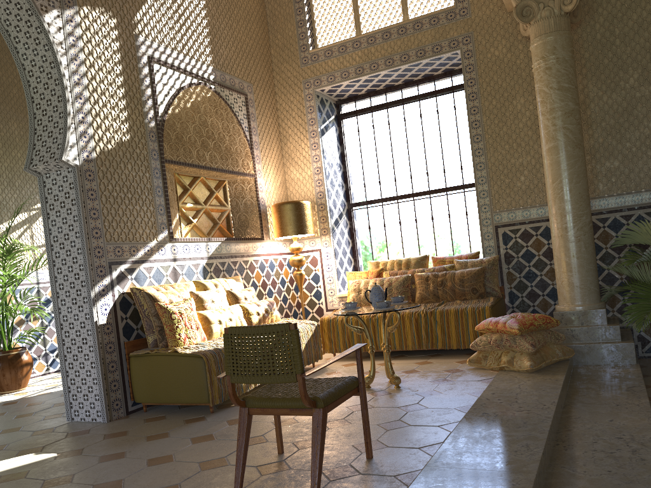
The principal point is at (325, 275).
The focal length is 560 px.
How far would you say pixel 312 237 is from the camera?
36.1ft

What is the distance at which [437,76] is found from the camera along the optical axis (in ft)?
35.0

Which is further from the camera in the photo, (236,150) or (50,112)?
(236,150)

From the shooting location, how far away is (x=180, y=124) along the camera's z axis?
335 inches

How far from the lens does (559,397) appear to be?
5.71 meters

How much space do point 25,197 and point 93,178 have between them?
583 centimetres

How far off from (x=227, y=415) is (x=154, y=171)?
11.9 feet

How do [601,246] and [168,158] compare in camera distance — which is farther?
[601,246]

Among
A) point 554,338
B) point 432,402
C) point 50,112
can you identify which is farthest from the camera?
point 554,338

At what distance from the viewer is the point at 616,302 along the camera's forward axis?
8723 millimetres

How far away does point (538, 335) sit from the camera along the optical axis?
23.4ft

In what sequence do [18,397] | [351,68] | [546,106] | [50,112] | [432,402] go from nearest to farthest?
[432,402], [50,112], [546,106], [18,397], [351,68]

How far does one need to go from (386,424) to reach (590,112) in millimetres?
6230

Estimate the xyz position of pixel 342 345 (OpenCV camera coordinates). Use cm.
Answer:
(28, 116, 937)

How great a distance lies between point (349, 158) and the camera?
12.0 m

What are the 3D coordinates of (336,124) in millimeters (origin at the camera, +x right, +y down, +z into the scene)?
(229, -3110, 11571)

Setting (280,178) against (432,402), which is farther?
(280,178)

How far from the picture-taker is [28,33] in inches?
262

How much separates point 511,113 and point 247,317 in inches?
213

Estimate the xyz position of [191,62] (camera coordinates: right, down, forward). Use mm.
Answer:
(-2121, -3359, 8879)

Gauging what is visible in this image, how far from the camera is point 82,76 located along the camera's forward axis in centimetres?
694

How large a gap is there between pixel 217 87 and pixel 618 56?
20.7ft

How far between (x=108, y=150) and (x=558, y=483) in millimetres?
6280
